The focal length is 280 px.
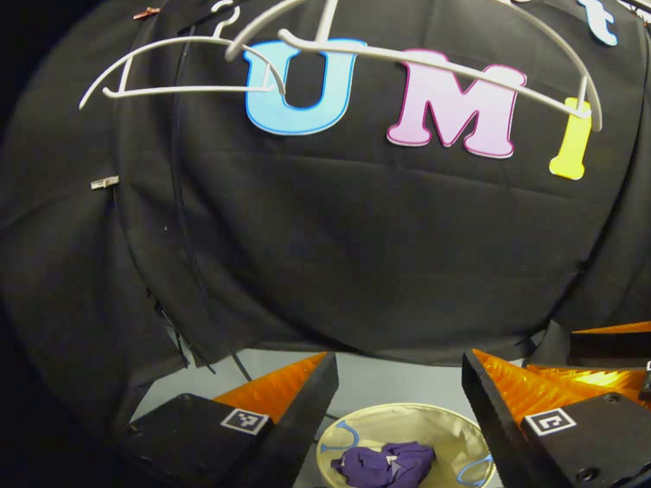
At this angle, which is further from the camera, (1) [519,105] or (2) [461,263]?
(2) [461,263]

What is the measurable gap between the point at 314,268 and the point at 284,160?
0.366 metres

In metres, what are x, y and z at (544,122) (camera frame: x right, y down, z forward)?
(0.546, -0.365, 0.483)

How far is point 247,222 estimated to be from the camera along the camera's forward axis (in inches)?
31.43

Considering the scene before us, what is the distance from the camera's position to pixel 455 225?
68.2 centimetres

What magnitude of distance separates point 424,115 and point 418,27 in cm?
27.4

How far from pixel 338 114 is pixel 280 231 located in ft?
1.292

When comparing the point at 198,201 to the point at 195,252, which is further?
the point at 195,252

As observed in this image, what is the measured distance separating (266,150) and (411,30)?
1.654ft

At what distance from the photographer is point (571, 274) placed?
68.3 centimetres

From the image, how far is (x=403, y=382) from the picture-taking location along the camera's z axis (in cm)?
85.1

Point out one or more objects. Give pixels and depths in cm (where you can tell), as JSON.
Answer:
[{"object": "purple clothes", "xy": [385, 469]}, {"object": "round laundry hamper", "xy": [366, 421], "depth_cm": 46.2}]

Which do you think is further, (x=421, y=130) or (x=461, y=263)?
(x=461, y=263)

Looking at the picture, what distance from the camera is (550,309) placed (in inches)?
30.63

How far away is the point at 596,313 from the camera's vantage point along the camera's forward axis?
62.5 cm

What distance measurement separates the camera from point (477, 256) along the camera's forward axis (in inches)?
28.19

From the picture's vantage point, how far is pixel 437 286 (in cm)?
79.0

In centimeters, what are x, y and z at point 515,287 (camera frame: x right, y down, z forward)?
(61.4, 17.8, 74.7)
